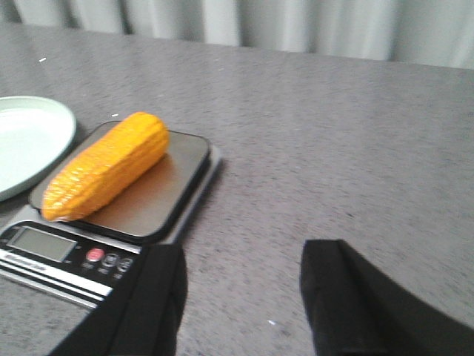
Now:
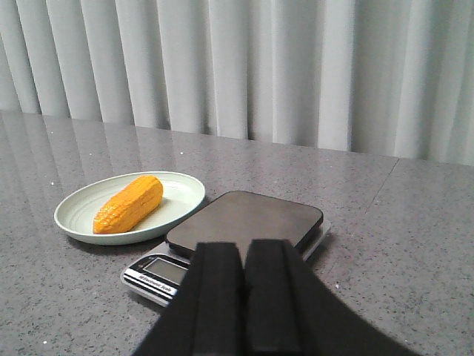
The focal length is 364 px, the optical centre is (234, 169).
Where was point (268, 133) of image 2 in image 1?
[148, 25]
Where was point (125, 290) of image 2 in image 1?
out of view
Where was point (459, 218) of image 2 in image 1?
[341, 126]
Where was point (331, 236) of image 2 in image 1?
[222, 163]
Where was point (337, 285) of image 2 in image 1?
[228, 223]
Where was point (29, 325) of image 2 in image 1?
out of view
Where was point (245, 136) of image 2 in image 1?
[121, 28]
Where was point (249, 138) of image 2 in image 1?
[126, 31]
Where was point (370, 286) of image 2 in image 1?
[260, 219]
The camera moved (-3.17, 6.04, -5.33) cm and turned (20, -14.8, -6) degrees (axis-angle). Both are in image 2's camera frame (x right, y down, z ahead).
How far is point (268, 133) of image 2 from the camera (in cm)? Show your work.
In image 1: (148, 25)
Lens distortion: small
Corrected for the turn = (148, 25) rotated by (-20, 14.8, 6) degrees = (255, 158)
Parallax in y = 158 - 133 = 25 px
Pixels from centre = 158 - 169 = -11 px
Depth = (focal length * move down - pixels from centre * move ahead) / parallax = (364 * 6.04 - (-11) * (-5.33)) / 25 = (2198.56 - 58.63) / 25 = 2139.93 / 25 = 85.6 cm
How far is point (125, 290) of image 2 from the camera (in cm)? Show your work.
In image 1: out of view, so can't triangulate
Depth ~ 37.2 cm
